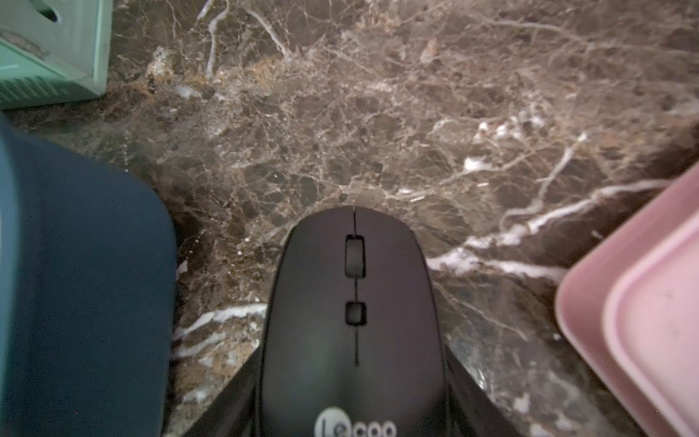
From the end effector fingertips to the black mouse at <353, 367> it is 0.032 m.
